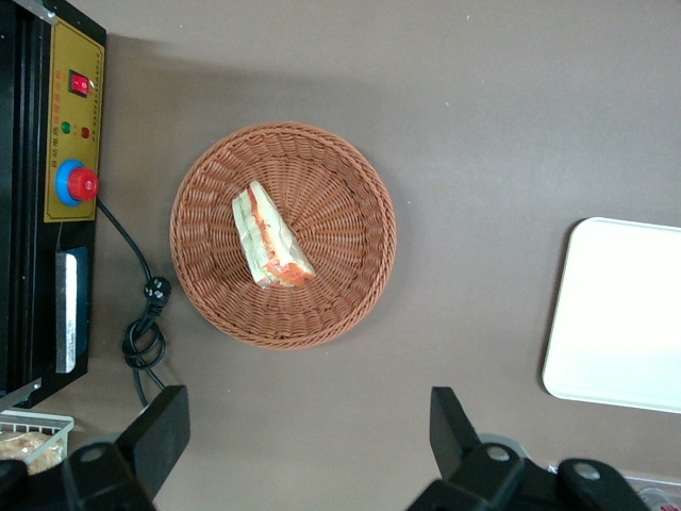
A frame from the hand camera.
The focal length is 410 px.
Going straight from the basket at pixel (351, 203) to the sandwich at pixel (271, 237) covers 14 centimeters.
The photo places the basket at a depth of 57 centimeters.
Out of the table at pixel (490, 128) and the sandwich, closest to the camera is the sandwich.
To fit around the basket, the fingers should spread 29 centimeters.
